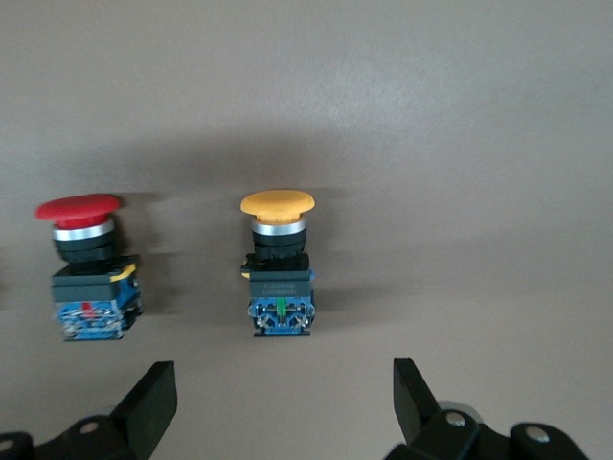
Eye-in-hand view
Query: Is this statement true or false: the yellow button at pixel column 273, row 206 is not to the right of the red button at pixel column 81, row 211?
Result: false
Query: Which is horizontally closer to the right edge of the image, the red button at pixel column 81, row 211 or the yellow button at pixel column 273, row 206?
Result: the yellow button
